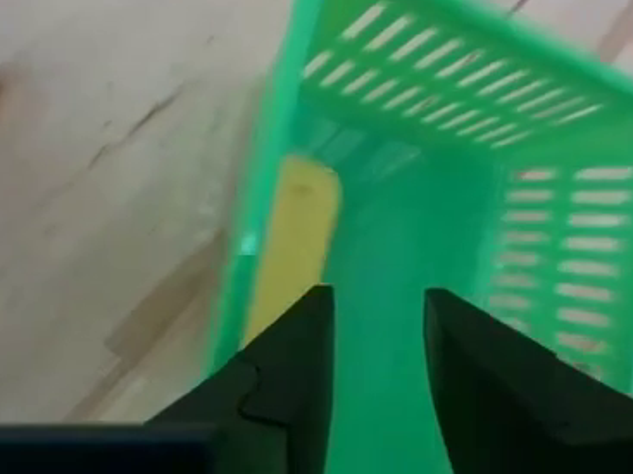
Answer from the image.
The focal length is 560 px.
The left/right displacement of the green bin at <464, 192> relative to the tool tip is 3.5 cm to the right.
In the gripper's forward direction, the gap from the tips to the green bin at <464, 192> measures 8.2 cm.
